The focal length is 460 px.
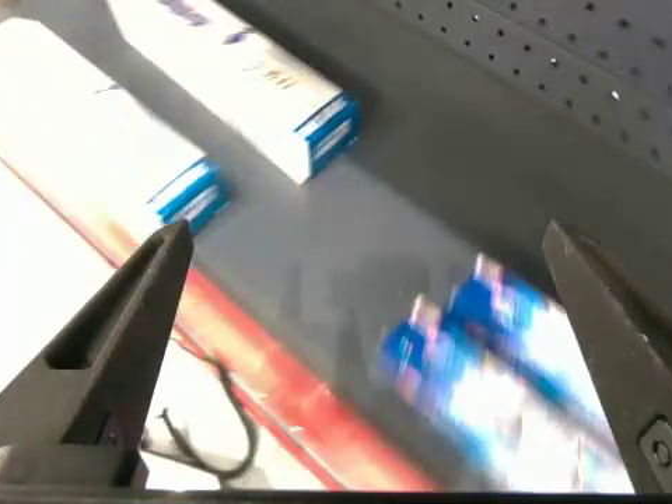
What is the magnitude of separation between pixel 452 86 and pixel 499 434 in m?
0.29

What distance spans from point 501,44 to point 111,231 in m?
0.34

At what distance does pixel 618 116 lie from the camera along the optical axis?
14.21 inches

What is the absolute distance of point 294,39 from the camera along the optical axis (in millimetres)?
427

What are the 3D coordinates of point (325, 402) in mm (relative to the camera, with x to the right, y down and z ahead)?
(-6, 92, 282)

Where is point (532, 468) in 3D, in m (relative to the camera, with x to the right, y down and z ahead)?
(0.100, 0.109, 0.235)

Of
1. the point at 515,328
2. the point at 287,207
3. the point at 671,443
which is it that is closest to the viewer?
the point at 671,443

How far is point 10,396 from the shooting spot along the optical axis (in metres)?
0.07

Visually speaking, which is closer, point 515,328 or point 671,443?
point 671,443

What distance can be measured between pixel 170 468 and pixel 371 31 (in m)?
0.39

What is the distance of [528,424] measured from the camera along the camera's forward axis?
239 millimetres

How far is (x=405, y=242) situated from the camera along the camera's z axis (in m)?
0.33

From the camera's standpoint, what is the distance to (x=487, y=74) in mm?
407

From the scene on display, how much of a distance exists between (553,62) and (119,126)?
33.4cm

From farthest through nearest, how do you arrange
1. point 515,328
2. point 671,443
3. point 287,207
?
point 287,207
point 515,328
point 671,443

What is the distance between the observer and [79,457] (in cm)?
6.5

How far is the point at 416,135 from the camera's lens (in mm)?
373

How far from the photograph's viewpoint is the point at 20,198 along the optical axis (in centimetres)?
35.6

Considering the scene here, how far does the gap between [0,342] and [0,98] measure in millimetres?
176

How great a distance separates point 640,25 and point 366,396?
0.31 m

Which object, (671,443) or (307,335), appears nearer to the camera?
(671,443)

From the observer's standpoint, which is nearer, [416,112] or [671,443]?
[671,443]

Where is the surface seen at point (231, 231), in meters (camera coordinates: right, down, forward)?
(-0.073, -0.015, 0.325)
